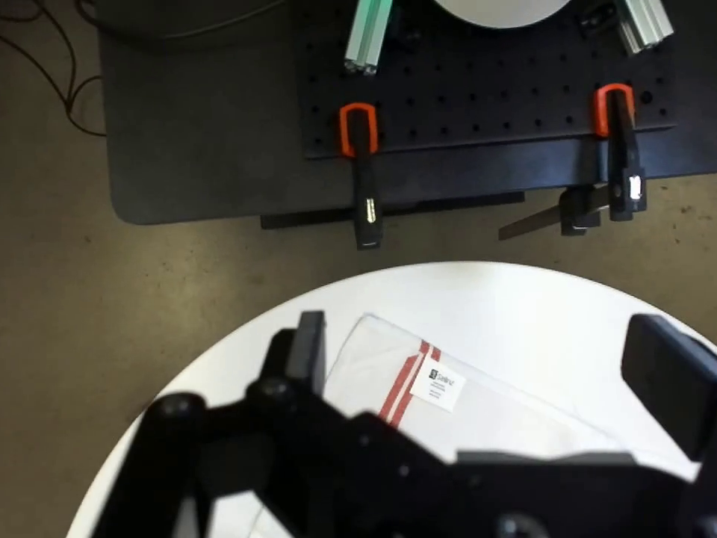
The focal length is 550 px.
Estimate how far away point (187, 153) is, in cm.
45.9
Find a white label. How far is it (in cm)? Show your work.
Location: (437, 387)
Endpoints: (417, 374), (460, 394)
Apparent size = sqrt((460 - 417)^2 + (394 - 374)^2) = 47 px
Physical size: about 5.2 cm
Distance = focal length * physical size / apparent size = 550 * 5.2 / 47 = 60.9 cm
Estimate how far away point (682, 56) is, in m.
0.450
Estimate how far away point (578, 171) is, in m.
0.455
